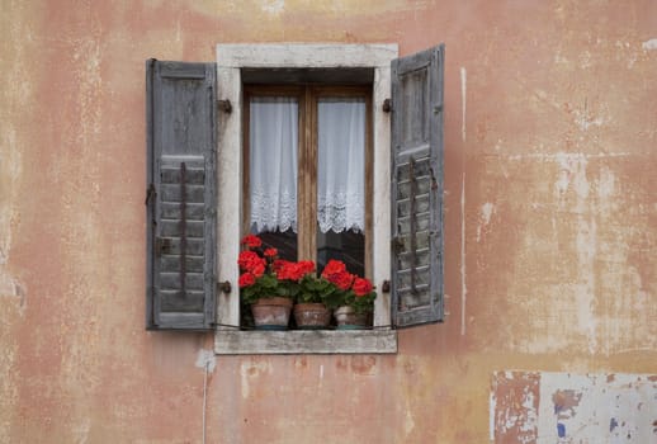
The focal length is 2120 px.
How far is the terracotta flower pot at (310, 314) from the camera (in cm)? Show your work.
Edge pixels: (294, 315), (331, 315)
Real size ≈ 21.9 cm
Apparent size = 331 − 294 = 37 px
Depth = focal length × real size / apparent size = 2120 × 21.9 / 37 = 1254.8 cm
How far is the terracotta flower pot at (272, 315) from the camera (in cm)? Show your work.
Edge pixels: (251, 307), (292, 307)
Real size ≈ 24.3 cm
Apparent size = 292 − 251 = 41 px
Depth = focal length × real size / apparent size = 2120 × 24.3 / 41 = 1256.5 cm
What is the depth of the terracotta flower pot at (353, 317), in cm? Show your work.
Edge pixels: (334, 316), (368, 316)
Real size ≈ 20.1 cm
Apparent size = 368 − 334 = 34 px
Depth = focal length × real size / apparent size = 2120 × 20.1 / 34 = 1253.3 cm
